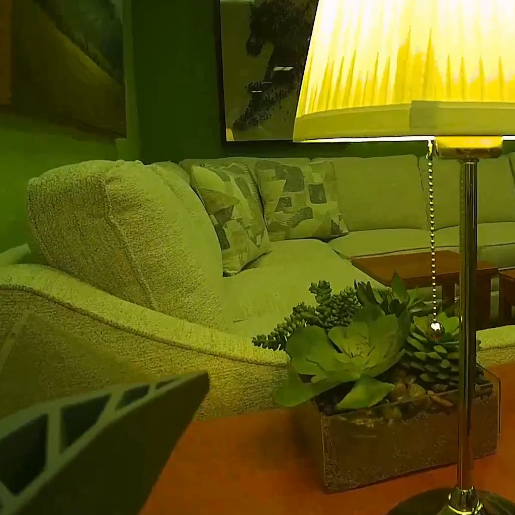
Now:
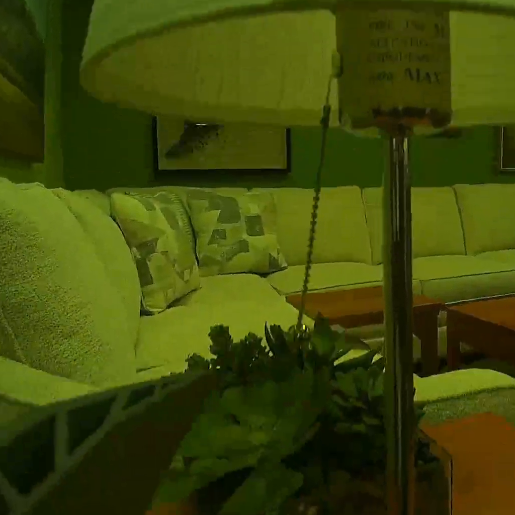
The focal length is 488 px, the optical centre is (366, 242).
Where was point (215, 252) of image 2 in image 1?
[281, 218]
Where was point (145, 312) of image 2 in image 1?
[225, 273]
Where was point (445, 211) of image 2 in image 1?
[500, 180]
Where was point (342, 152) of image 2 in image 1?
hidden
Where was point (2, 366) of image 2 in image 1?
[146, 313]
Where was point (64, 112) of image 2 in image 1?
[138, 88]
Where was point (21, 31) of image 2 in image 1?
[105, 18]
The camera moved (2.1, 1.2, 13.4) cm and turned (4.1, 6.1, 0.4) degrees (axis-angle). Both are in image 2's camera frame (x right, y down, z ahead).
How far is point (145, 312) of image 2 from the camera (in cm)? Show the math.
Match in image 1: (225, 273)
Lens distortion: too large to triangulate
Depth ≈ 166.9 cm
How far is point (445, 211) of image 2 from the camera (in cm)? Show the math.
Match in image 1: (500, 180)
Lens distortion: small
Without the rotation = (500, 180) rotated by (-4.1, -6.1, -0.4) degrees = (445, 216)
Disparity in y = 216 - 211 = 5 px, too small to triangulate
Depth ≈ 307.0 cm
